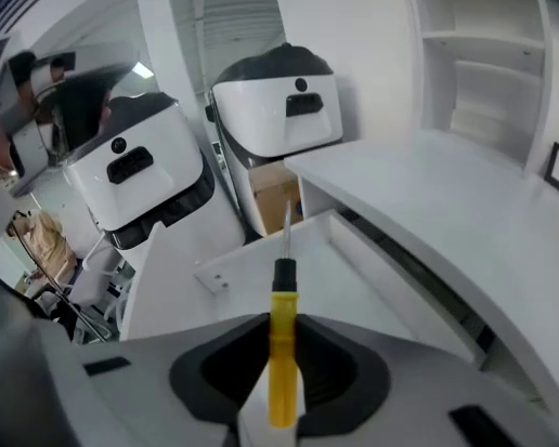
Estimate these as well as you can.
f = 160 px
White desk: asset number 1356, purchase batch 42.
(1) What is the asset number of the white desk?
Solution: 1356
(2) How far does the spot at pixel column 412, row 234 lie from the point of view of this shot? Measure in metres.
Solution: Maybe 0.100 meters.
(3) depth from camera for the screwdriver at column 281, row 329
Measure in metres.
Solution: 0.093 meters, roughly.
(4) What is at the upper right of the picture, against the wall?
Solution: It is a white shelving unit with empty shelves.
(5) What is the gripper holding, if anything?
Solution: A yellow and black screwdriver
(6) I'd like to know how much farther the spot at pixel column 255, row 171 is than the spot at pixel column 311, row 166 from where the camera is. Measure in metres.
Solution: Roughly 0.252 meters farther from the camera.
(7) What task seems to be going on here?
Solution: Putting a tool into or taking it from a drawer
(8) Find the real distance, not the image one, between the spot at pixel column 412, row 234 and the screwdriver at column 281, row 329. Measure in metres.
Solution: About 0.115 meters.
